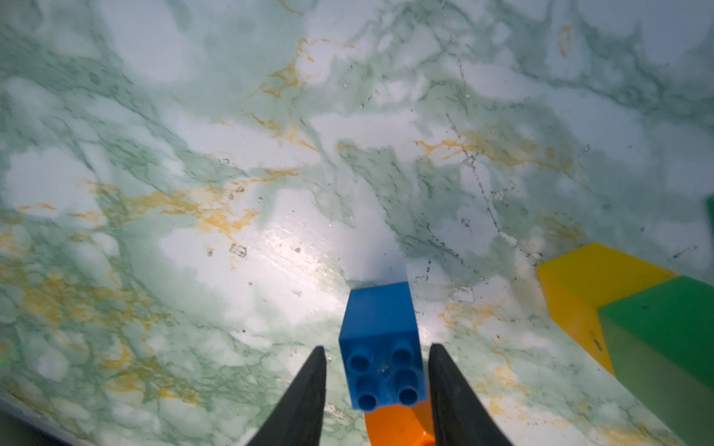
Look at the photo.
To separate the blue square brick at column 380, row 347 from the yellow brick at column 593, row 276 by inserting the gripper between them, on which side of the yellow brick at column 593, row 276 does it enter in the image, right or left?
Left.
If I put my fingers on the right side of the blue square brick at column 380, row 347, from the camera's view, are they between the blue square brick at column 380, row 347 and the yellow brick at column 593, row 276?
Yes.
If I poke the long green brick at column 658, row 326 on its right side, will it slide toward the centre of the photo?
Yes.
